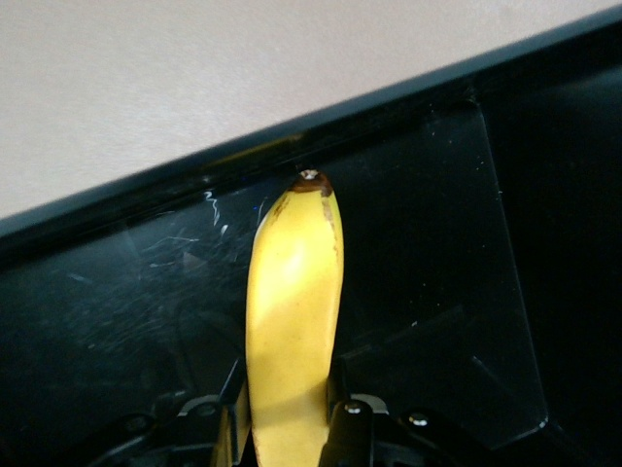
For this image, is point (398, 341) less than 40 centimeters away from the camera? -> yes
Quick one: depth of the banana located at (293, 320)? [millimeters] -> 127 millimeters
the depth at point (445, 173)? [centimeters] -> 20.6 centimeters
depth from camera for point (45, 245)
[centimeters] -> 18.3 centimeters
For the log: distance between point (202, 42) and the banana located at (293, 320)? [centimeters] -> 13.9 centimeters
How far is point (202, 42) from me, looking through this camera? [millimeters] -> 178 millimeters
